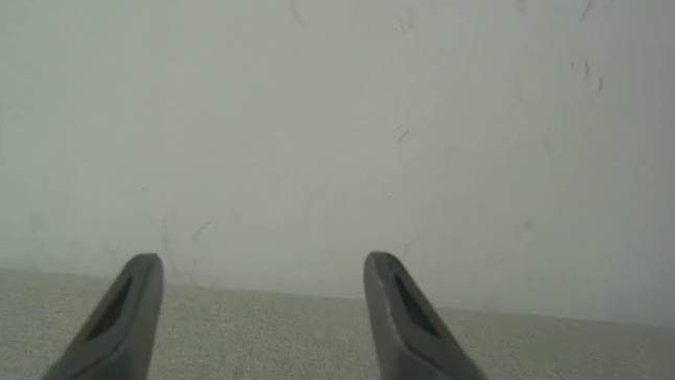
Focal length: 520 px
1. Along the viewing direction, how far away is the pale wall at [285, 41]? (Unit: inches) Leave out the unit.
18.9
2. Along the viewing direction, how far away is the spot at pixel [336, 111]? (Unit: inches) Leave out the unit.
19.9
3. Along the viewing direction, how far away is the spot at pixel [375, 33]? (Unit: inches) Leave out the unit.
19.0
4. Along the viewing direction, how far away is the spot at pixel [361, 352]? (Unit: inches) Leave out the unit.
13.1
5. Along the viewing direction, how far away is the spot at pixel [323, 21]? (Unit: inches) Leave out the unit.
18.7
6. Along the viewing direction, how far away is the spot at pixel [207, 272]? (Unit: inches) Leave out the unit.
21.9
